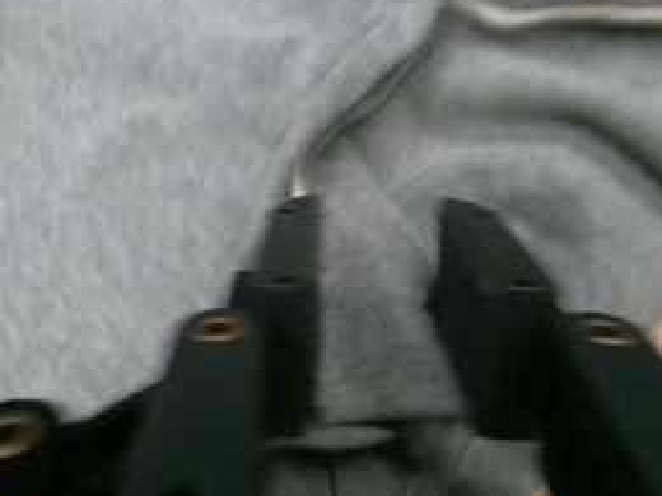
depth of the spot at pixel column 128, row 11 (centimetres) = 16.4
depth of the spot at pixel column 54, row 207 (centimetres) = 13.9
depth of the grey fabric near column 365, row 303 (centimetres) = 10.6
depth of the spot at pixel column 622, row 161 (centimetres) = 12.7
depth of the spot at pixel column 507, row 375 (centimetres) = 7.9
